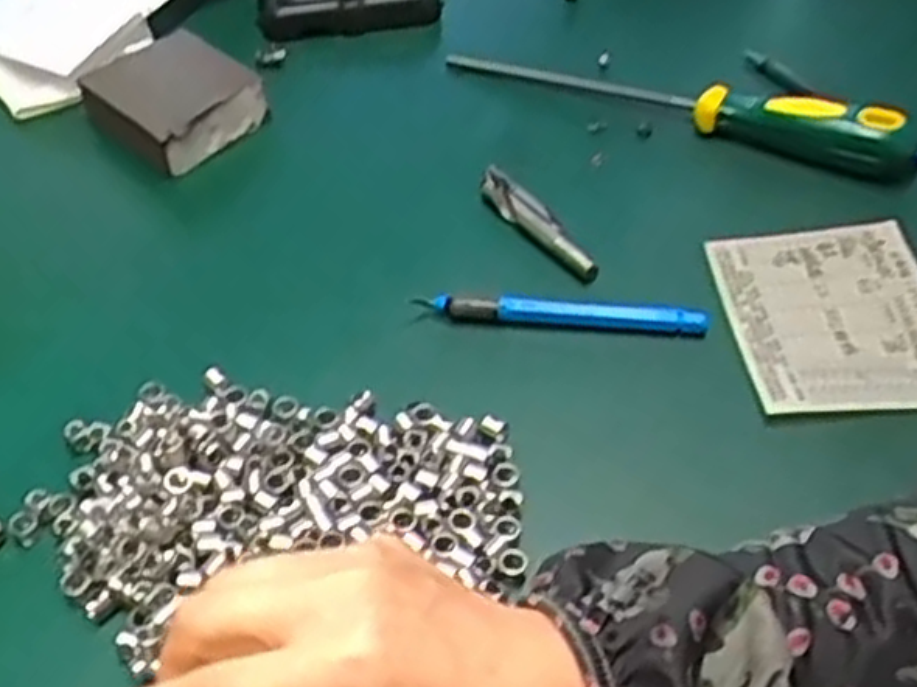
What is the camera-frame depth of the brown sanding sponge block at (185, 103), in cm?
55.8
